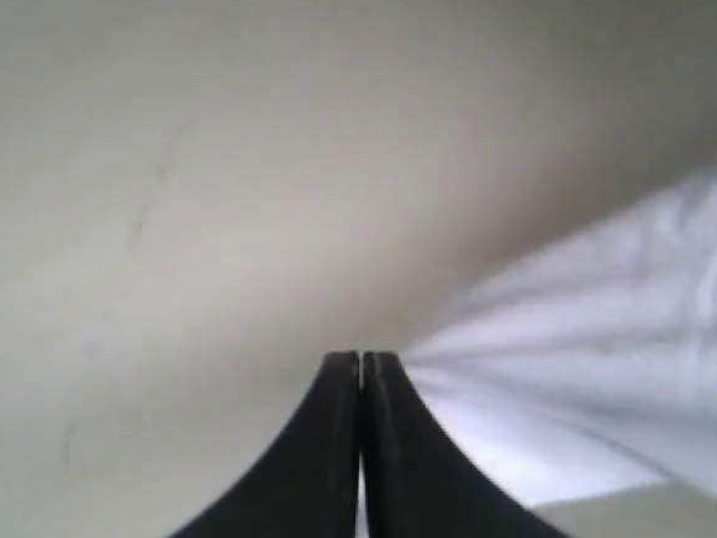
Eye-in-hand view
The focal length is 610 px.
Which sits closer to the camera, the point at (526, 77) or the point at (32, 207), in this frame?
Answer:
The point at (526, 77)
Hey, which is nearer the camera, the point at (435, 301) or the point at (77, 360)?
Answer:
The point at (435, 301)
distance the point at (32, 207) and the point at (146, 434)
Answer in mm. A rough figure will do.
Answer:
115 millimeters
If you stretched a string from the point at (233, 449) straight to the point at (77, 360), how long would it be? Answer in mm. A rough figure will do.
Answer:
87 millimeters
How far off is the point at (172, 372) from whoever took this picture? Answer in mm. A rough figure will do.
Answer:
273 millimeters
distance the point at (435, 301) and the point at (172, 372)
Answer in mm. A rough figure will do.
Answer:
125 millimeters
Need depth of the point at (233, 449) from the camera. Answer in mm. A rough figure will do.
Answer:
273 millimeters
What distance separates the point at (146, 434) from the camera? Answer in mm. A rough figure will do.
Answer:
287 millimeters
